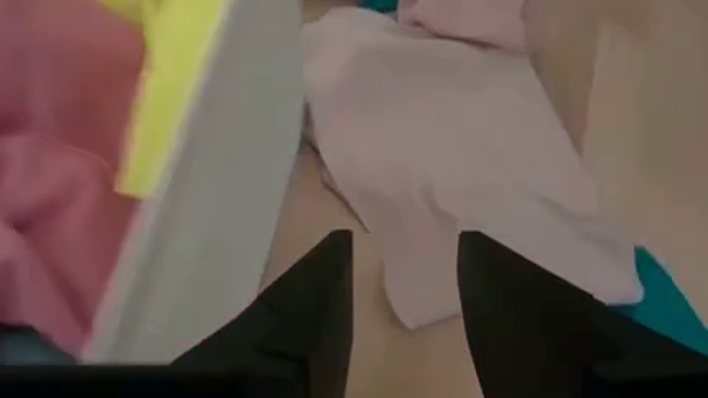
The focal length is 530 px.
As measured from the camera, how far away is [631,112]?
39.0 centimetres

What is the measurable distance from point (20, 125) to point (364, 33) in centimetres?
24.6

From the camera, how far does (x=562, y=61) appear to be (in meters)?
0.41

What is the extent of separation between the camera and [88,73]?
0.23 meters

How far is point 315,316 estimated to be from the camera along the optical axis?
0.07 m

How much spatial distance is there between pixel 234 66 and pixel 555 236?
0.753ft

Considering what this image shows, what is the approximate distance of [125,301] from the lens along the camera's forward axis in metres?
0.15

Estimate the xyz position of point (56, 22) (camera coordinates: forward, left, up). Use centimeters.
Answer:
(22.8, 13.0, 7.7)

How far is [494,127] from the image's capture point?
390 mm

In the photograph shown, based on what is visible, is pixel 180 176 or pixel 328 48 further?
pixel 328 48

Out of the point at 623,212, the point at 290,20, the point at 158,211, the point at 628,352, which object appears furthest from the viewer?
the point at 623,212

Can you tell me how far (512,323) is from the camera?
0.08 meters

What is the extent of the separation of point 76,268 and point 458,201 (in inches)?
9.30

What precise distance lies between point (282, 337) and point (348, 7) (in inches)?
16.05

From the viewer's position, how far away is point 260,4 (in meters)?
0.23

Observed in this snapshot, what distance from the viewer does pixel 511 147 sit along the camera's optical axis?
0.39 meters

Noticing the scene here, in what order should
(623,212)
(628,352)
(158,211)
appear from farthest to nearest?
(623,212) > (158,211) > (628,352)

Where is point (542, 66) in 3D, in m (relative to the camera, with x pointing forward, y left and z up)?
(0.408, -0.147, 0.103)

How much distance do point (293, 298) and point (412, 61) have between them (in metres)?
0.35

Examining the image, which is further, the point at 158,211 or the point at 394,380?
the point at 394,380

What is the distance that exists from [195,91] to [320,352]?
130mm

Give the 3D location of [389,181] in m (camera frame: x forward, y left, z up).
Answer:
(0.368, -0.025, 0.012)
